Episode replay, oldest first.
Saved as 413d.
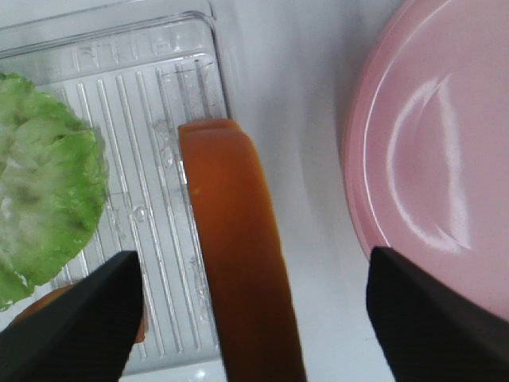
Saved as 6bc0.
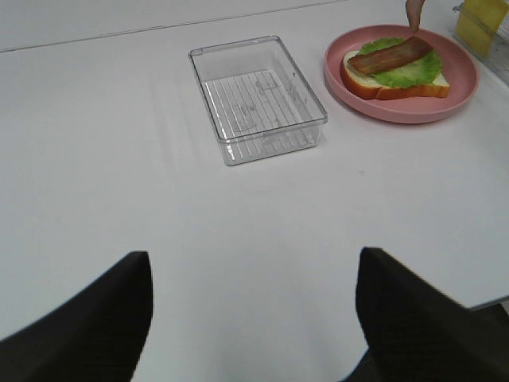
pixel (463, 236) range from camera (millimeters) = 407
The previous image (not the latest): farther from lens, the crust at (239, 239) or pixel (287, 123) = pixel (287, 123)
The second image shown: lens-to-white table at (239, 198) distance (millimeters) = 440
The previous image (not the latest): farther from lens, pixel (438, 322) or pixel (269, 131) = pixel (269, 131)
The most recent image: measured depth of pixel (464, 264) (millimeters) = 387
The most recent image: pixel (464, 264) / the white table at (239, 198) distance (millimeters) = 237
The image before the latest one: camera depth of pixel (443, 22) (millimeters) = 198
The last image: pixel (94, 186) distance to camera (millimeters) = 453
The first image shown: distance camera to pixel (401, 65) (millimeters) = 201
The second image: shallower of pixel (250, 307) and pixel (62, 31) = pixel (250, 307)
